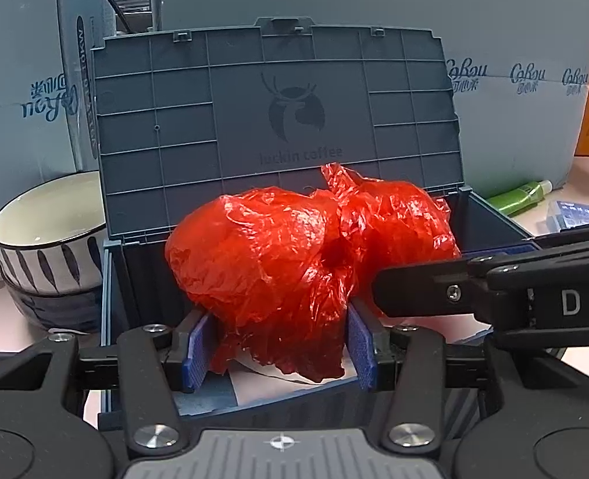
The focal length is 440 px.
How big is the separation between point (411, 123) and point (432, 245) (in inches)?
4.38

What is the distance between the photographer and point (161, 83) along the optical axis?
20.0 cm

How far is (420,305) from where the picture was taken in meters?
0.140

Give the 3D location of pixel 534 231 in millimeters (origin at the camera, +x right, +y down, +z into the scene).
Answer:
(247, -5, 399)

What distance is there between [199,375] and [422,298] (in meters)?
0.075

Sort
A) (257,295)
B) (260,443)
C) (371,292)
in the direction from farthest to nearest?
(371,292) → (257,295) → (260,443)

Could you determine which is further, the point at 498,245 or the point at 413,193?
the point at 498,245

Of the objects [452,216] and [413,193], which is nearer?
[413,193]

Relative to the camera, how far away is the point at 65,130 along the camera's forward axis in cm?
28.5

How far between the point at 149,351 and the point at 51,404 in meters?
0.033

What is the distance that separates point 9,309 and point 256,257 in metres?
0.261

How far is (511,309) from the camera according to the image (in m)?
0.094

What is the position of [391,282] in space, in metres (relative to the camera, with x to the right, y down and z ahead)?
(0.033, 0.015, 0.145)

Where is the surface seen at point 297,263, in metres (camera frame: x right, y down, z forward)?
(0.001, 0.007, 0.133)

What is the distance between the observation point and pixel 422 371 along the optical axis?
85 millimetres

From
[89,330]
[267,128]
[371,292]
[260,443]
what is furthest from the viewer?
[89,330]

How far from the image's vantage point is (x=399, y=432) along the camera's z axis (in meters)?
0.064

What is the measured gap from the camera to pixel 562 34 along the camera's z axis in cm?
36.4

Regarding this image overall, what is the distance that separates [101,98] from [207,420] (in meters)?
0.157

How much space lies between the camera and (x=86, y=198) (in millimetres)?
290

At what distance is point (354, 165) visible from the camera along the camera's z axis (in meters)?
0.236

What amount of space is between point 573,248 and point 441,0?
305mm
